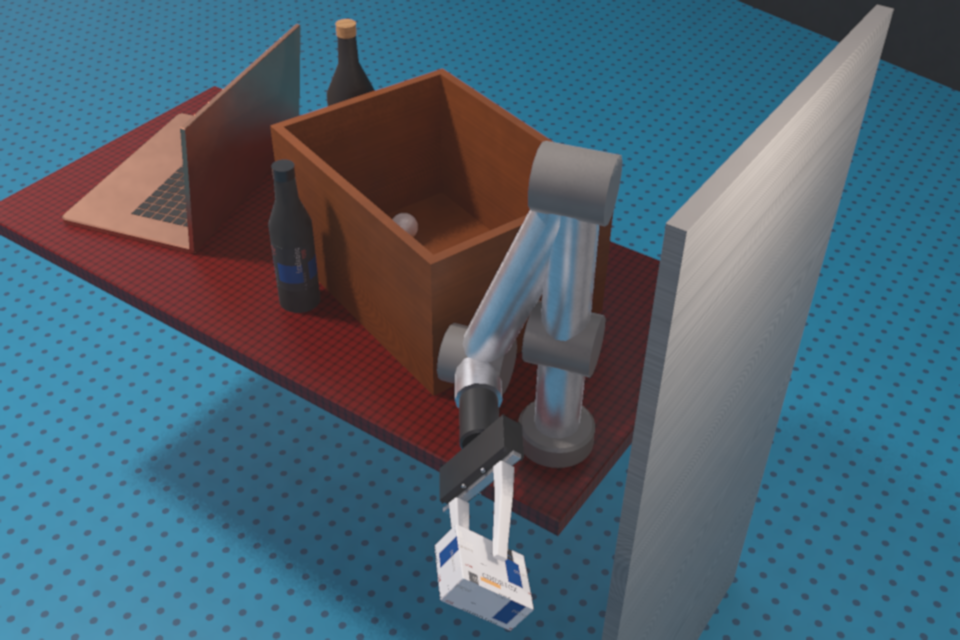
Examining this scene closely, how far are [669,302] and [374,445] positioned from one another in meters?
1.352

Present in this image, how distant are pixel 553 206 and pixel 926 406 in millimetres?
1579

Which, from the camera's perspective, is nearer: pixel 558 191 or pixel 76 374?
pixel 558 191

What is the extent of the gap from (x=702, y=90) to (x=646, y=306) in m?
2.044

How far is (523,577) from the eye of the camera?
108.9 centimetres

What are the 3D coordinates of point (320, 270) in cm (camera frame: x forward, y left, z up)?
(156.4, 23.6, 7.3)

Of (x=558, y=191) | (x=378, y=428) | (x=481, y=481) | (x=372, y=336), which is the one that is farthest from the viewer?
(x=372, y=336)

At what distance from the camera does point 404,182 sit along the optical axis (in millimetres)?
1705

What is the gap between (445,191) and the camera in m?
1.759

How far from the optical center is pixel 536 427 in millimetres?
1315

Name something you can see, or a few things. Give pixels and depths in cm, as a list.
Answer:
- laptop [210,160]: 158.5 cm
- bottle [292,244]: 145.3 cm

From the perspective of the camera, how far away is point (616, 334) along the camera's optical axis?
59.25 inches

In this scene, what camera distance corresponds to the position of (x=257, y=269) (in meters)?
1.609

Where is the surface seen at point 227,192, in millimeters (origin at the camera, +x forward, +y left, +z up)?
(1676, 400, 202)

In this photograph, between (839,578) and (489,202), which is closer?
(489,202)

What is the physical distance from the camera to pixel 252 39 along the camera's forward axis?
3.645 metres

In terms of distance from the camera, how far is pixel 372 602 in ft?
6.306

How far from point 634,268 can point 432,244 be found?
0.316m
